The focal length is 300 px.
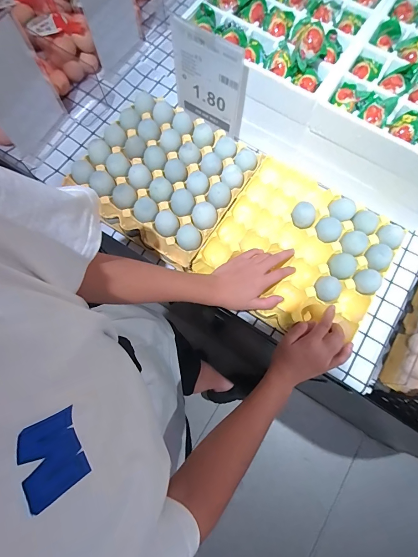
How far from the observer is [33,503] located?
18.2 cm

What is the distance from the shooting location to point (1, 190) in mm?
240

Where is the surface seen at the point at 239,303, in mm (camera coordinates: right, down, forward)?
(50, 40, 481)

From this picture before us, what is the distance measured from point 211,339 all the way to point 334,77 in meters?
1.032

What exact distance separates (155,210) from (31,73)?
50.9cm

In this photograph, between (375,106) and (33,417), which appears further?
(375,106)

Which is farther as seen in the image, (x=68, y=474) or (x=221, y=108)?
(x=221, y=108)

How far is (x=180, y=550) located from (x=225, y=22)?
797 millimetres

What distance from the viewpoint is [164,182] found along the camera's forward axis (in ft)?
1.761

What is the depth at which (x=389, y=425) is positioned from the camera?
1185mm

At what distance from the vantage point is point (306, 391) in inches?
51.64

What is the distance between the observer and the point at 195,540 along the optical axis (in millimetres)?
310

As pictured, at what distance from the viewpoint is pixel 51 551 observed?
0.589ft

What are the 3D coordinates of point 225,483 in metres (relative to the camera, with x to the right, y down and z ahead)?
(0.020, 0.249, 0.361)

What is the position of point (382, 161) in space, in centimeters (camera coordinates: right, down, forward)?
(31.0, -20.9, 52.9)

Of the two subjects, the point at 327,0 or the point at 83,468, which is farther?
the point at 327,0

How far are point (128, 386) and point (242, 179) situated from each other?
41.5 centimetres

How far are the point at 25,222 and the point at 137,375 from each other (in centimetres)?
23.2

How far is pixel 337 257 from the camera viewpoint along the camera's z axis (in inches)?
20.07

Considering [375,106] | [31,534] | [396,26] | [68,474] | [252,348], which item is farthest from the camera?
[252,348]

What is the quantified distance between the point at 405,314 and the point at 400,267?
9.5 centimetres

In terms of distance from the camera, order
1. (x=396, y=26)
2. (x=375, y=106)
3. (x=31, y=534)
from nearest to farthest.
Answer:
(x=31, y=534) → (x=375, y=106) → (x=396, y=26)

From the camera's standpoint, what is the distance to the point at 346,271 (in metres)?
0.504
